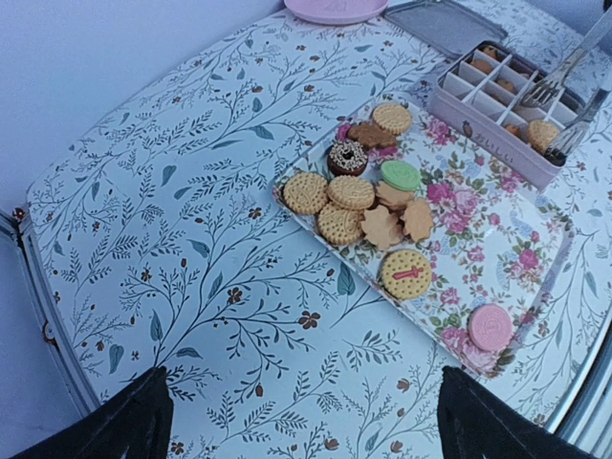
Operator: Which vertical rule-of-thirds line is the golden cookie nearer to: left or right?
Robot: right
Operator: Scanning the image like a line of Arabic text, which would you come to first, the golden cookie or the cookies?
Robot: the golden cookie
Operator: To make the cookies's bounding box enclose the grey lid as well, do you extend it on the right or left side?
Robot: right
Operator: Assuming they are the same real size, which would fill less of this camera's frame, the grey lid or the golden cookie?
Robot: the grey lid
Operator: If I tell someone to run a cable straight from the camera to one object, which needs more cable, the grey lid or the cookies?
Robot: the grey lid
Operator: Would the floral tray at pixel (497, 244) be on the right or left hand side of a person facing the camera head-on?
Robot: left
